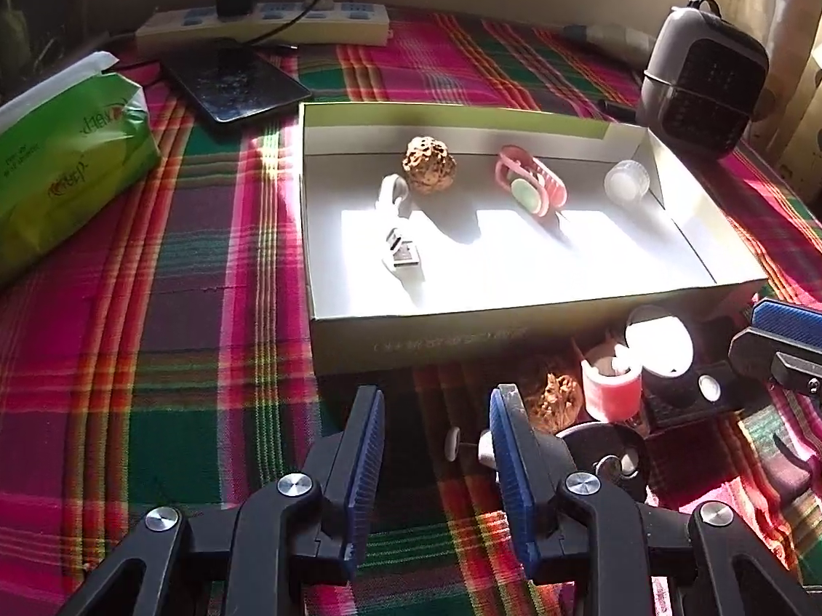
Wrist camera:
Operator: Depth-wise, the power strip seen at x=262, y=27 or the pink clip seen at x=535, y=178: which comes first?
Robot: The pink clip
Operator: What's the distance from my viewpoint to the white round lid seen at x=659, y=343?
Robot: Roughly 16.5 cm
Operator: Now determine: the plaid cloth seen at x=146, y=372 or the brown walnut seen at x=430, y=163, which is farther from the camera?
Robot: The brown walnut
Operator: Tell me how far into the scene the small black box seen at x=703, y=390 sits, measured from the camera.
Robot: Roughly 16.4 cm
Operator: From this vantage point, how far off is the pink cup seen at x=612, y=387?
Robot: Roughly 14.0 cm
